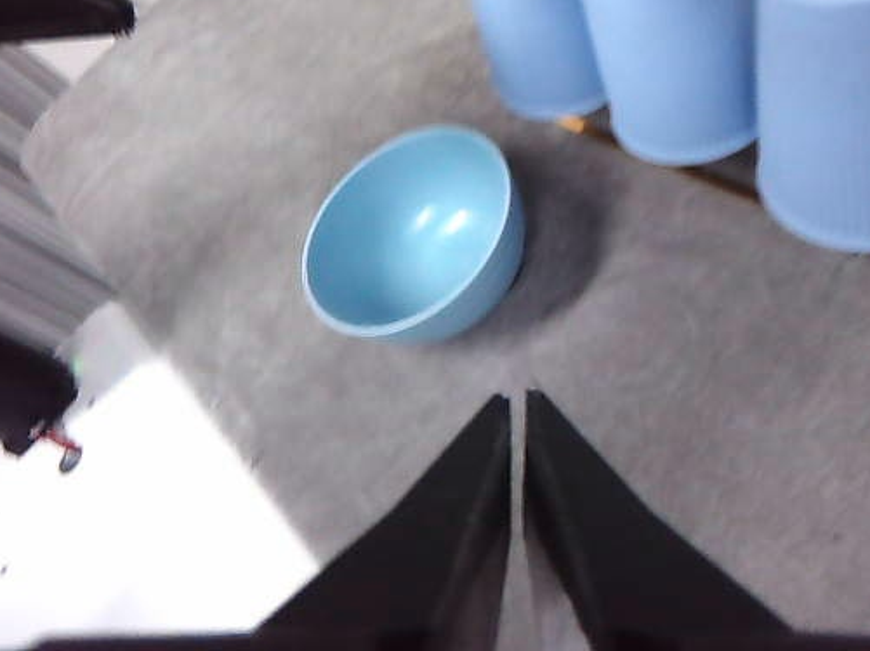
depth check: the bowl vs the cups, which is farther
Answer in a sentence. Between the bowl and the cups, the greater distance from the camera belongs to the bowl.
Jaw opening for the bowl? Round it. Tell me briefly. Edge to edge, the bowl spans 12 cm.
